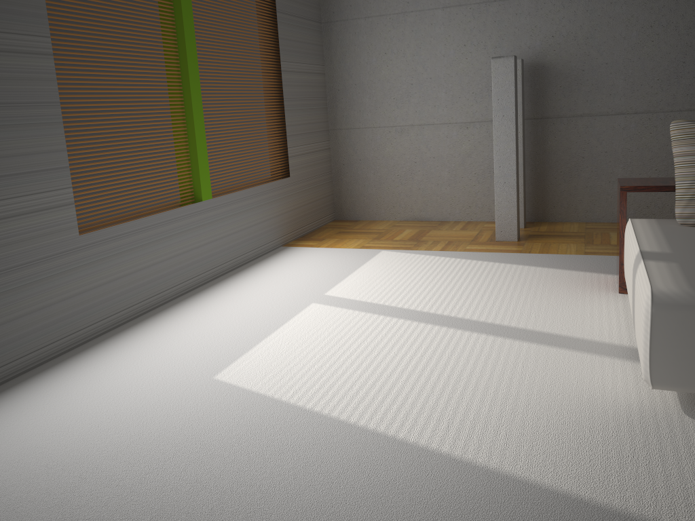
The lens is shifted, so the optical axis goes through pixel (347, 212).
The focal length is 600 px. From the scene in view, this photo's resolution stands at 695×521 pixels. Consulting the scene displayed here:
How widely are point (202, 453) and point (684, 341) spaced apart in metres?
1.97

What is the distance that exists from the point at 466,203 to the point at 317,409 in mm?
4340

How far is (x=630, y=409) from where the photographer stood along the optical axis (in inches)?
98.8

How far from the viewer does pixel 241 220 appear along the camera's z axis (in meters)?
5.33

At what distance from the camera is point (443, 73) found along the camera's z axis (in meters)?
6.49

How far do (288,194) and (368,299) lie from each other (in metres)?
2.26

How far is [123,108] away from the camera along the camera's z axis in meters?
4.08

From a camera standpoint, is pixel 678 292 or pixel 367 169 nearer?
pixel 678 292

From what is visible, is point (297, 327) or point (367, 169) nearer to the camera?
point (297, 327)

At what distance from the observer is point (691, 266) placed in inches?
106

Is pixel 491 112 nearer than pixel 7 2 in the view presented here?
No

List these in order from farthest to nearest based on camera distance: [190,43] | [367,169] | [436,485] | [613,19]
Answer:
1. [367,169]
2. [613,19]
3. [190,43]
4. [436,485]

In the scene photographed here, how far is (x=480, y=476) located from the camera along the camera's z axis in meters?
2.13

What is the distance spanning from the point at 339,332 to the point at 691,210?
215 cm

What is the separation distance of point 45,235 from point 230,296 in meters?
1.43

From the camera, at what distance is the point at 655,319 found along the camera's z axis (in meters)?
2.41

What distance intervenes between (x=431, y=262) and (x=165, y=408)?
277 centimetres

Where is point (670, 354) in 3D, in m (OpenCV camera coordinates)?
(1.30, 0.57, 2.41)

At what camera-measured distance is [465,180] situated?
6.61m

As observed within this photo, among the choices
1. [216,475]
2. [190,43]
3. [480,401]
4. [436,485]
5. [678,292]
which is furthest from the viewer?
[190,43]

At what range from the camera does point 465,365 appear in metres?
3.04

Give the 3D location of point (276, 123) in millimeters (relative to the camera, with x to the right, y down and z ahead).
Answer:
(-719, -906, 6079)

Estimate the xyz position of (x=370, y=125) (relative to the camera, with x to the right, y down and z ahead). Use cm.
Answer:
(27, -101, 690)
